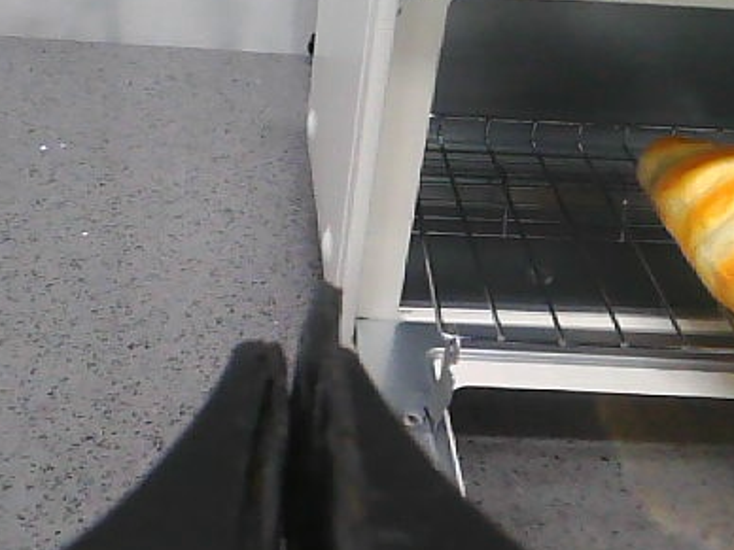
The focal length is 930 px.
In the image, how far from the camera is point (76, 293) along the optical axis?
45.6cm

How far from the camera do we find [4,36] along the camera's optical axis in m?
0.705

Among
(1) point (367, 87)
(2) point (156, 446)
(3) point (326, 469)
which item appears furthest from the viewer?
(2) point (156, 446)

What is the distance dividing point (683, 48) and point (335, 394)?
474 millimetres

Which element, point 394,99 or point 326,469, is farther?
point 394,99

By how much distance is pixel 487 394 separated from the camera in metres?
0.426

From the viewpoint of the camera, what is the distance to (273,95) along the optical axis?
2.195 feet

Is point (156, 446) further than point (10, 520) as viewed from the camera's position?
Yes

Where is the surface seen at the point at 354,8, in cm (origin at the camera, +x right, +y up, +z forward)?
(-0.5, 10.4, 35.7)

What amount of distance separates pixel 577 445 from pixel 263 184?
0.252 m

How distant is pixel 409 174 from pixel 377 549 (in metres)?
0.284

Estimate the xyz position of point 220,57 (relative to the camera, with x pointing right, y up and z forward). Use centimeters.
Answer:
(-11.6, 17.2, 71.8)

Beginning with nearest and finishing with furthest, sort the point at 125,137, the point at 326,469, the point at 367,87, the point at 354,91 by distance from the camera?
1. the point at 326,469
2. the point at 367,87
3. the point at 354,91
4. the point at 125,137

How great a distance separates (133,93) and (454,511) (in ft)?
2.006

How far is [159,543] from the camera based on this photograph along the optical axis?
0.234 ft

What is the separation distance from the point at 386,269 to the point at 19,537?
0.556 feet

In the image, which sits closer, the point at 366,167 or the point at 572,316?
the point at 366,167

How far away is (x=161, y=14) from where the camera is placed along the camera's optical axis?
70.9 centimetres

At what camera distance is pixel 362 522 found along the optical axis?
0.252 feet

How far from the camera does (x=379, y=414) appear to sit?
0.099 metres

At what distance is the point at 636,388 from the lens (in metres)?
0.387

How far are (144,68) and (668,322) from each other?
43.9 cm

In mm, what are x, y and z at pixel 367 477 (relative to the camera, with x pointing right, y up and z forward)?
(0, -18, 85)
